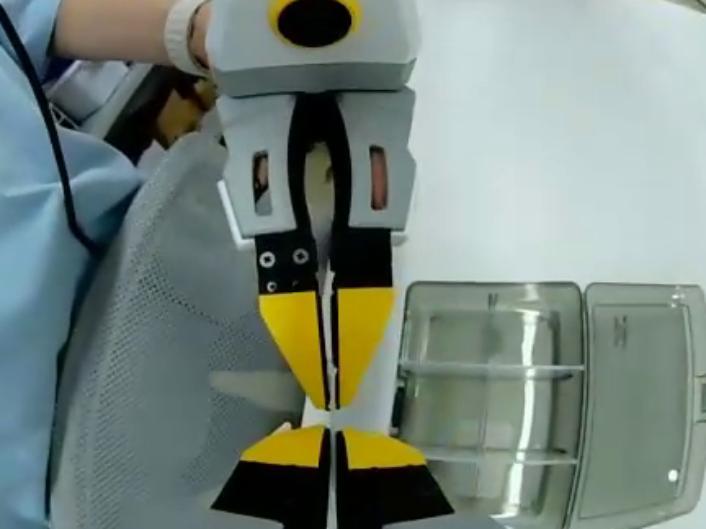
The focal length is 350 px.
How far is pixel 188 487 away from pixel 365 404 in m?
0.17

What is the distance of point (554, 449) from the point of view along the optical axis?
0.577ft

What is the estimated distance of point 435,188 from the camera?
0.30 metres

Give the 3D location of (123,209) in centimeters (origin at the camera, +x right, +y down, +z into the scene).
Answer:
(-16.2, -4.0, 20.4)

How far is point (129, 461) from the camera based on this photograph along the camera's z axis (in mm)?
186

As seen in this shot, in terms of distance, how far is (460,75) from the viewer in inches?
13.83

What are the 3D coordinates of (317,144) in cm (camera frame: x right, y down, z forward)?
(-1.5, -5.3, 14.6)

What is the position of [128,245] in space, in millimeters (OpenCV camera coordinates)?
(-154, -14, 201)

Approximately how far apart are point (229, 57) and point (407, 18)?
2.34 inches

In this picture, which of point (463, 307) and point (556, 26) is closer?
point (463, 307)

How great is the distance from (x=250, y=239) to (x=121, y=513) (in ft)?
0.77

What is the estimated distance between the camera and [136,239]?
205 millimetres

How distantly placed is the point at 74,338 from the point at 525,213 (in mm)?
351

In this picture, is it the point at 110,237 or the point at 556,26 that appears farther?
the point at 556,26

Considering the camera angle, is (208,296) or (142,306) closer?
(142,306)

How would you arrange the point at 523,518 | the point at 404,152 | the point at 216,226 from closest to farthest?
1. the point at 404,152
2. the point at 523,518
3. the point at 216,226

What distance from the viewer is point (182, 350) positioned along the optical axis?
240mm

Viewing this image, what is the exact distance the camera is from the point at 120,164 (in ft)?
0.71

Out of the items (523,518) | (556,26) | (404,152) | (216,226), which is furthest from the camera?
(556,26)

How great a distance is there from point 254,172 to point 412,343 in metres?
0.17

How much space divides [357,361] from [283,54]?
0.11 meters

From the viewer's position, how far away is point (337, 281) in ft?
0.40

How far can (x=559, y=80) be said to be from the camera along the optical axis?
30.4 cm
